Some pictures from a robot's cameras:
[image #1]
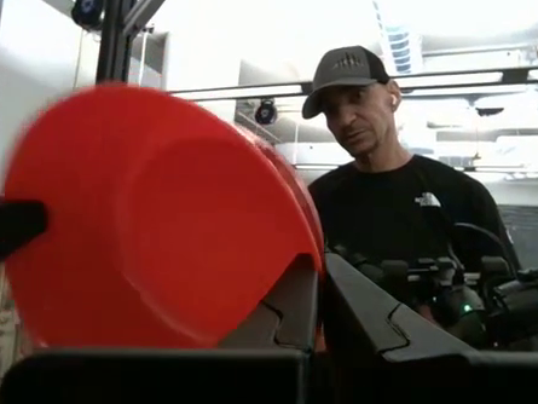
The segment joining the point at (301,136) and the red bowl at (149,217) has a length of 501 centimetres.
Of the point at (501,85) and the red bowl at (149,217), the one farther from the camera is the point at (501,85).
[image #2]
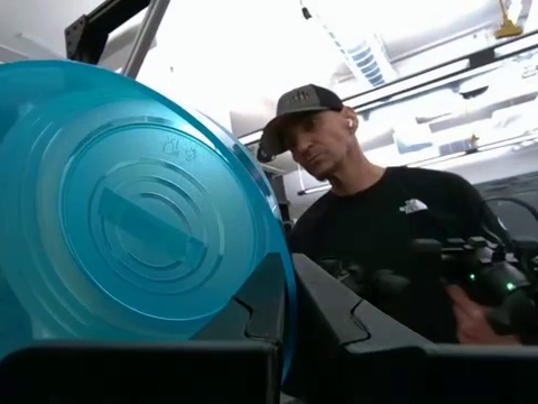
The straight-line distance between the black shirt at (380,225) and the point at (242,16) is 278 centimetres.
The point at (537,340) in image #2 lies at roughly 42 centimetres from the camera.
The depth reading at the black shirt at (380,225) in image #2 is 78 centimetres.
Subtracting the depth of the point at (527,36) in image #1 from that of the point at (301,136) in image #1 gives 173 centimetres.
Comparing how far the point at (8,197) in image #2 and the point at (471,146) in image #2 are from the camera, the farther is the point at (471,146) in image #2.
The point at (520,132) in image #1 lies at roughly 471 centimetres from the camera.
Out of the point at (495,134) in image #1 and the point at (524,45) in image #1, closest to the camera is the point at (524,45) in image #1.
